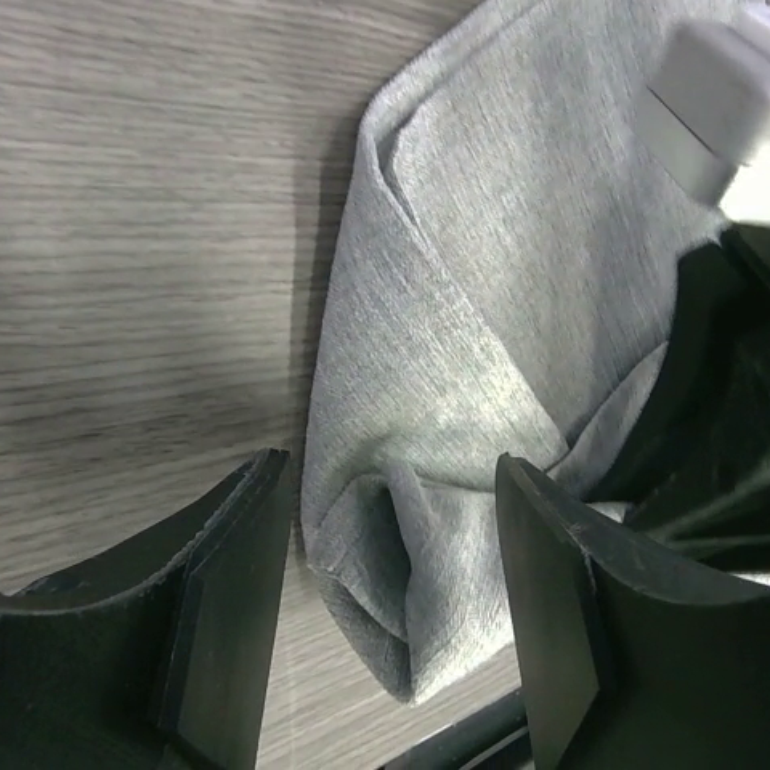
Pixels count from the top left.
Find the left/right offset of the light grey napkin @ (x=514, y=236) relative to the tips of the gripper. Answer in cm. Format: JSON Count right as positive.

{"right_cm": 3.7}

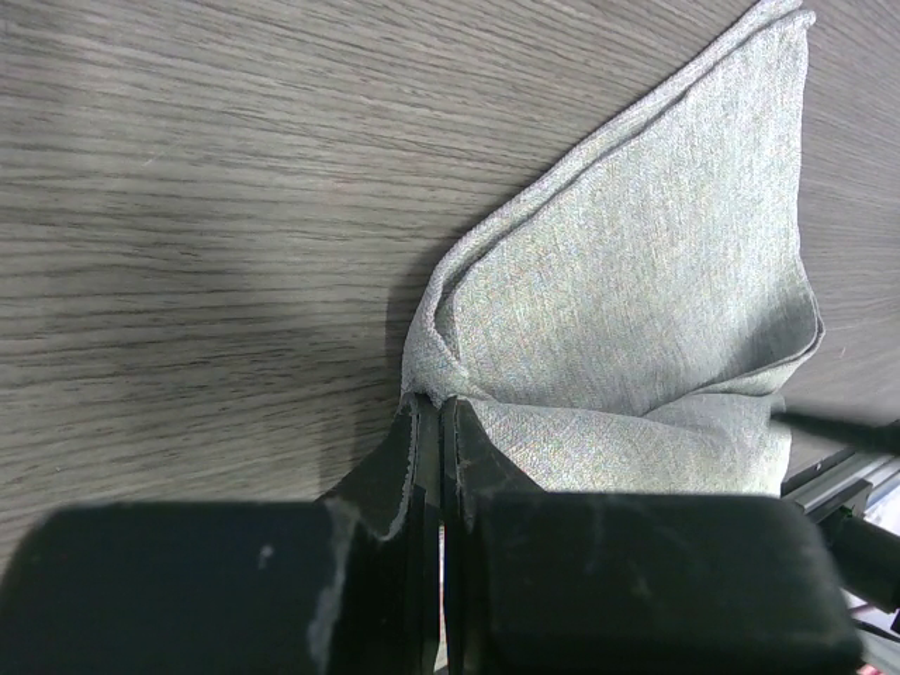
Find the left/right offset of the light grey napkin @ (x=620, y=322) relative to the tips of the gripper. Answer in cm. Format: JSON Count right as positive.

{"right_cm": 6.6}

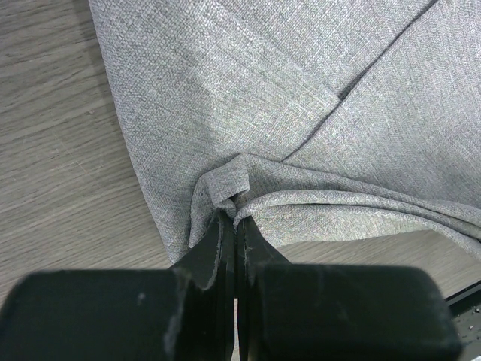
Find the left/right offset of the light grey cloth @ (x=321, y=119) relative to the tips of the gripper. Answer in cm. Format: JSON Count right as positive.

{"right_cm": 4.5}

